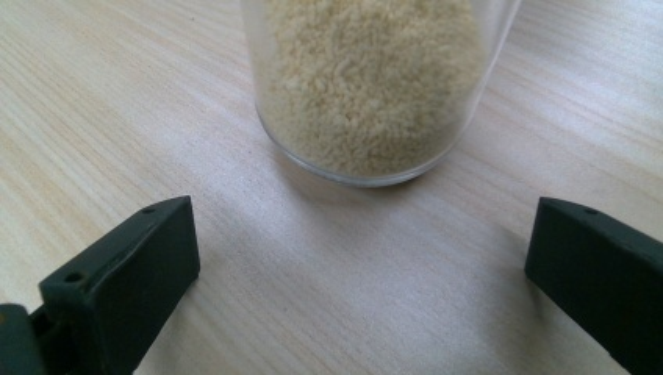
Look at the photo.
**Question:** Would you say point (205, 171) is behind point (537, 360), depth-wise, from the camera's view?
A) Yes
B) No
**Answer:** A

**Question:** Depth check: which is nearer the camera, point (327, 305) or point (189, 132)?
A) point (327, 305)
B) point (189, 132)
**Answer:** A

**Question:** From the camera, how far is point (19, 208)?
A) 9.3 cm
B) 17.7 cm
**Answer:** A

